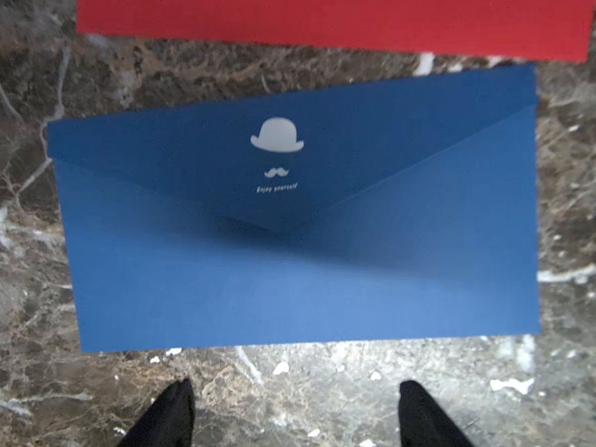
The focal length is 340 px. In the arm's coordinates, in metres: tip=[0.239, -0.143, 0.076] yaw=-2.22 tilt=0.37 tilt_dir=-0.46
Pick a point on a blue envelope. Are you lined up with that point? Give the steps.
Blue envelope: at (299, 266)
Going straight down, the gripper lands at: (297, 301)
Offset right in the picture ≈ 0.001 m
Offset up in the picture ≈ 0.016 m
Picture right, in the arm's axes = (cos(yaw), sin(yaw)) = (cos(-2.22), sin(-2.22)) = (-0.605, -0.797)
Picture up, in the arm's axes = (-sin(yaw), cos(yaw)) = (0.797, -0.605)
Move = offset right × picture right + offset up × picture up = 0.001 × (-0.605, -0.797) + 0.016 × (0.797, -0.605) = (0.012, -0.010) m
Target = tip + move = (0.239, -0.143) + (0.012, -0.010) = (0.251, -0.153) m
Distance to move = √(0.012² + (-0.010)²) = 0.016 m
Lined up (within 0.02 m)? 0.016 < 0.02, so yes
